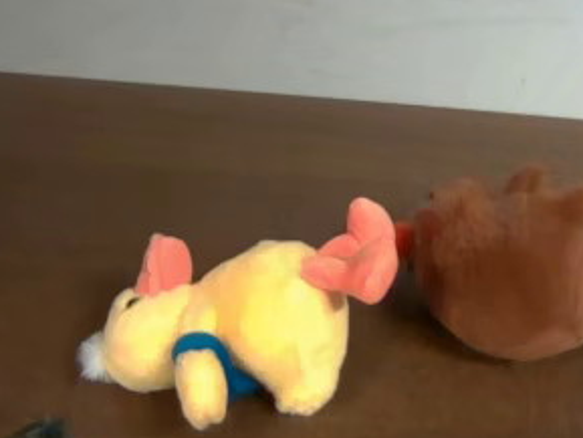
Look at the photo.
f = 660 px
closer: pixel (154, 275) or pixel (483, 39): pixel (154, 275)
pixel (259, 43) distance from viewpoint: 62.0 cm
camera depth of pixel (329, 420): 31.0 cm
farther target (pixel (89, 346), pixel (214, 370)): pixel (89, 346)
pixel (154, 275) ↔ pixel (329, 420) distance: 10.7 cm
distance from pixel (483, 39) to pixel (214, 370): 43.2 cm
distance from pixel (259, 43) to pixel (311, 13): 5.8 cm
